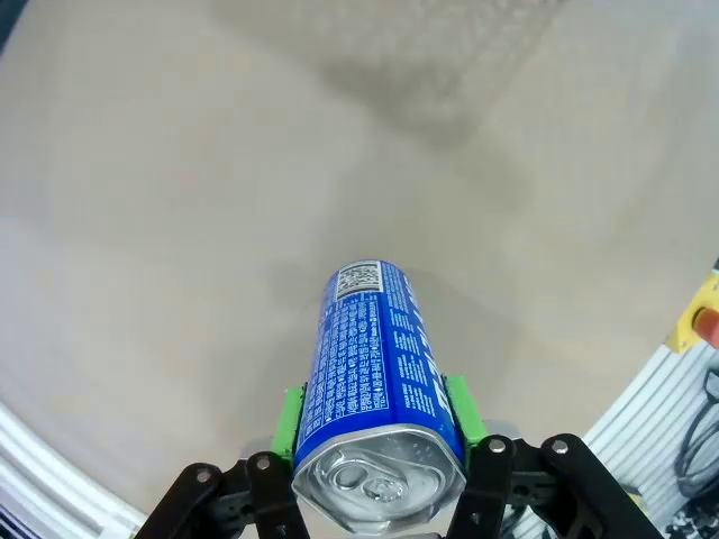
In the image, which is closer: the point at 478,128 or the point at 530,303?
the point at 478,128

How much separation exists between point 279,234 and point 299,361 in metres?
0.086

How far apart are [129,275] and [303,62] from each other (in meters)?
0.183

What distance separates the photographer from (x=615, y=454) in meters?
0.455

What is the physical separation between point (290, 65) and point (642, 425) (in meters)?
0.588

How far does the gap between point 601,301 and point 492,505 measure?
9.00 inches

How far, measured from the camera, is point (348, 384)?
0.382 ft

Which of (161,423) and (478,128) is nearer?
(478,128)

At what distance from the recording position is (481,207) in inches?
9.34

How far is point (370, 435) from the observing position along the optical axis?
0.096 meters

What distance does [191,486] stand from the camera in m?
0.088

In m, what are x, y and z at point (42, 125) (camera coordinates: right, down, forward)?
(-0.238, -0.113, 0.224)

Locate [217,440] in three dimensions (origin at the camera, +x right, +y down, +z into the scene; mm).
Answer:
(-112, 130, 290)

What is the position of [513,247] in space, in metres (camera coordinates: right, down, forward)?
(0.097, -0.018, 0.243)

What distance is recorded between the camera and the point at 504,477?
8.4cm

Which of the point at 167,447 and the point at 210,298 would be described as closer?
the point at 210,298

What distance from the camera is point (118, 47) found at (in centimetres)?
21.1

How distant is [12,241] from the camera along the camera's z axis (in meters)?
0.249

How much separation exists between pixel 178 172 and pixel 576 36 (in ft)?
0.889

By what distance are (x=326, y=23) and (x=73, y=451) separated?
1.406 ft

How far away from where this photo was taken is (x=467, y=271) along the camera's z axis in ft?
0.815
